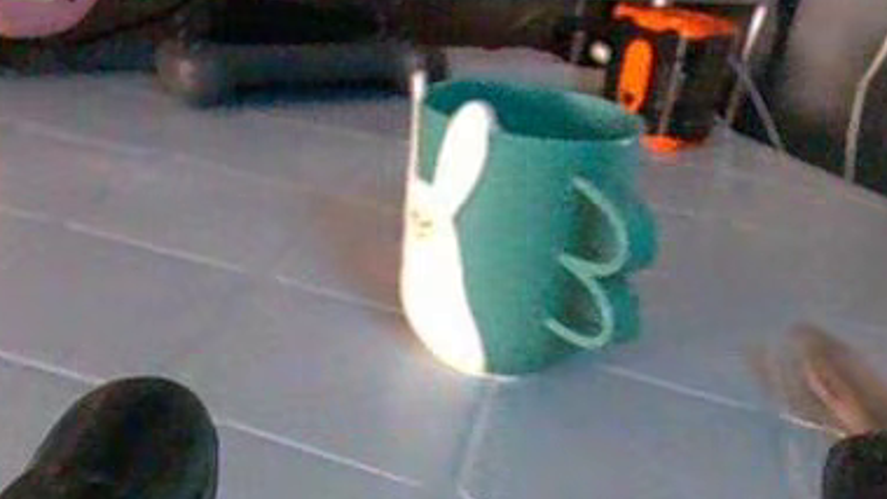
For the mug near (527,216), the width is 3.4 inches.
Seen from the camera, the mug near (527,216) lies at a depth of 12.0 inches.
